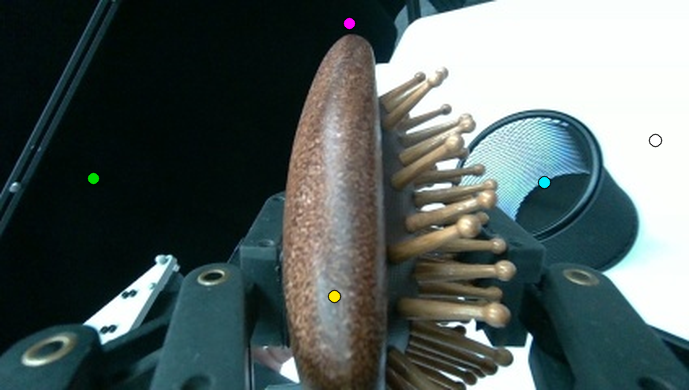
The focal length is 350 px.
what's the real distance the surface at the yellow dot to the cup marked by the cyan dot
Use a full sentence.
Measured point to point, the surface at the yellow dot and the cup marked by the cyan dot are 291 millimetres apart.
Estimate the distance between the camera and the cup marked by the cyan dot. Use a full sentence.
The depth of the cup marked by the cyan dot is 292 millimetres.
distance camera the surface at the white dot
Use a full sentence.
The depth of the surface at the white dot is 251 millimetres.
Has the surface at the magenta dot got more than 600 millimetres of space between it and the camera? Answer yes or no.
yes
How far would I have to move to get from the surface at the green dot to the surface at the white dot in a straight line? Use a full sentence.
A straight line from the surface at the green dot to the surface at the white dot would be 1205 millimetres long.
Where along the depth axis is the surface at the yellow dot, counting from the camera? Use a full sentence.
Seen from the camera, the surface at the yellow dot lies at a depth of 56 millimetres.
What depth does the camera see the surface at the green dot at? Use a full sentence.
The camera sees the surface at the green dot at a depth of 1004 millimetres.
